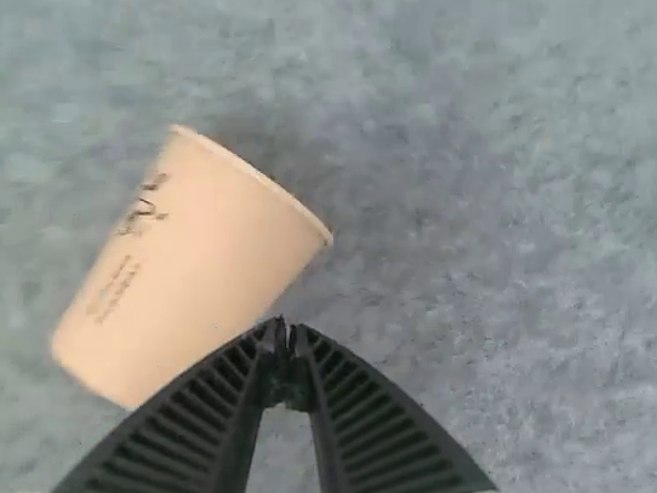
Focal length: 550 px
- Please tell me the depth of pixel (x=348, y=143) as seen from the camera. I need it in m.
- Maybe 0.285 metres.
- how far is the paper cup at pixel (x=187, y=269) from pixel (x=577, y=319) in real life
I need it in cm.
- approx 20.1 centimetres
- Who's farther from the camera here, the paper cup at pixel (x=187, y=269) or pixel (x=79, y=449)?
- Pixel (x=79, y=449) is further.
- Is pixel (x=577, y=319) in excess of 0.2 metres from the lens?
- yes
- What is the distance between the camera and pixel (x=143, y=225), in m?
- About 0.192 metres.
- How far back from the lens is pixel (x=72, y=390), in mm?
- I'd say 227 millimetres.
